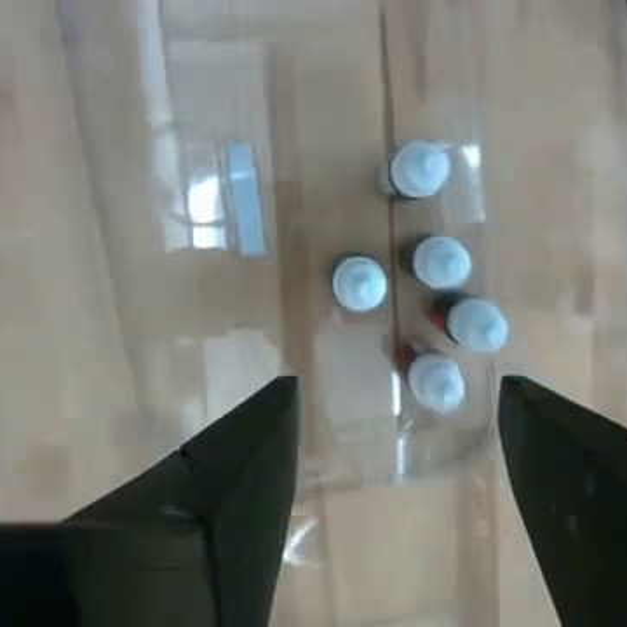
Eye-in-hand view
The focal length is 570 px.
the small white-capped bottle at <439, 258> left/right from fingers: right by 0.017 meters
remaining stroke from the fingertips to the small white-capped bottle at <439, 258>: 0.089 meters
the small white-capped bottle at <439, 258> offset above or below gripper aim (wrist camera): up by 0.006 meters
